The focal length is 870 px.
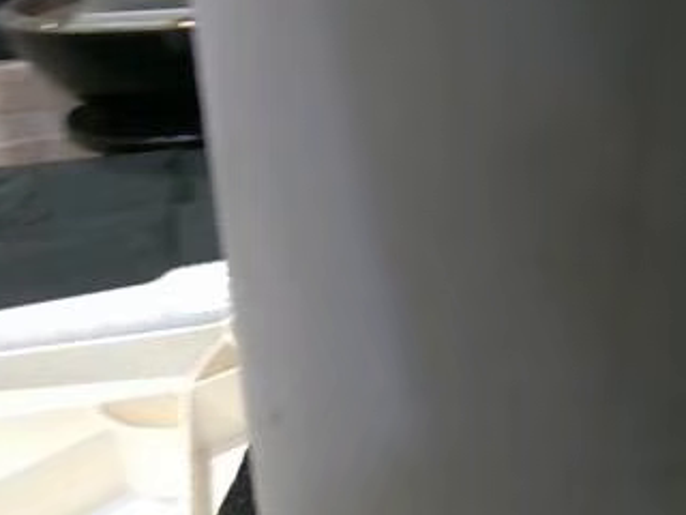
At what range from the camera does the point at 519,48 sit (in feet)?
0.135

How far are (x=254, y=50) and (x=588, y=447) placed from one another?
0.028 m

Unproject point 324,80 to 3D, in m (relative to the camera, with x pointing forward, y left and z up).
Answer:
(0.045, 0.001, 0.009)

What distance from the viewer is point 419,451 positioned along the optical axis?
50 millimetres

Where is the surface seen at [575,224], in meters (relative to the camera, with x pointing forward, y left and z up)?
(0.042, -0.012, 0.002)

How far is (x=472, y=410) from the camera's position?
4.7 cm

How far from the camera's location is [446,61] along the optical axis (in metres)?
0.042

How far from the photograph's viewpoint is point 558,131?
4.1 centimetres

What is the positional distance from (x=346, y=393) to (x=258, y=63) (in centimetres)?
1.9

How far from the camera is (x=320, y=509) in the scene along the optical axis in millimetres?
55

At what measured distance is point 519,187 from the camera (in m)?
0.043

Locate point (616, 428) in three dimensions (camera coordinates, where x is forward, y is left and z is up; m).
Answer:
(0.045, -0.015, -0.009)

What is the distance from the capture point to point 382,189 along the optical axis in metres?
0.046

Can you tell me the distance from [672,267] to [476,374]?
0.012m

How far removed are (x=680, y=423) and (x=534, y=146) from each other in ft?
0.056

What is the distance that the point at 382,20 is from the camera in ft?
0.141
